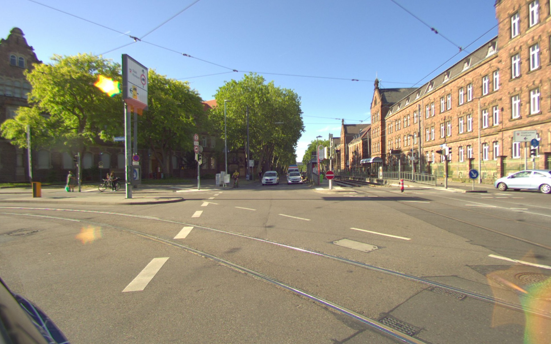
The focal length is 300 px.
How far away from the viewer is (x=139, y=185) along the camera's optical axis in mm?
15729

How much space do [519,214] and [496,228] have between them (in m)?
3.39

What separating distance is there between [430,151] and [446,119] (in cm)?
673

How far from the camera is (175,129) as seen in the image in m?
33.2

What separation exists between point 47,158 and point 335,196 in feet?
146

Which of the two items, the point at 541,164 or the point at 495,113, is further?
the point at 495,113

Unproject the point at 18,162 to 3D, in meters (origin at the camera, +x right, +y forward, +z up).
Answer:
(-34.57, 39.65, 1.22)

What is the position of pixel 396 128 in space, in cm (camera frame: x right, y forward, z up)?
(2674, 6555, 930)

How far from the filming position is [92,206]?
1381 cm

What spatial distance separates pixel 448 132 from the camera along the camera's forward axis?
43.5 meters

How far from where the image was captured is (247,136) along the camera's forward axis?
44568mm

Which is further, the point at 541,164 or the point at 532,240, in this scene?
the point at 541,164

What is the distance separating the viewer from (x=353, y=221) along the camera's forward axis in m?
8.62

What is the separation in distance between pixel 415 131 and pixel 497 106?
22.2 m

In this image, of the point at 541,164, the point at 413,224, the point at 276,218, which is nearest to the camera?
the point at 413,224

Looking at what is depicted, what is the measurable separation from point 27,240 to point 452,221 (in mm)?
11242

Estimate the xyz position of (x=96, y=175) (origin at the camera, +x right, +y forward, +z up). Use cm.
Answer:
(-2683, 4435, -56)

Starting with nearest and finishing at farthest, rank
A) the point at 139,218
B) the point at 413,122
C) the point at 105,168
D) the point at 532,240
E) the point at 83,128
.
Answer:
1. the point at 532,240
2. the point at 139,218
3. the point at 83,128
4. the point at 105,168
5. the point at 413,122

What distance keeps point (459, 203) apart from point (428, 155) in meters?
40.8

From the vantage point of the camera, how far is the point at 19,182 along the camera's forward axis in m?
39.6

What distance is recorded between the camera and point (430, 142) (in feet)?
159

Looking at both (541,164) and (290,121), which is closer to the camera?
(541,164)

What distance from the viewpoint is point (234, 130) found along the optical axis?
42.9 meters
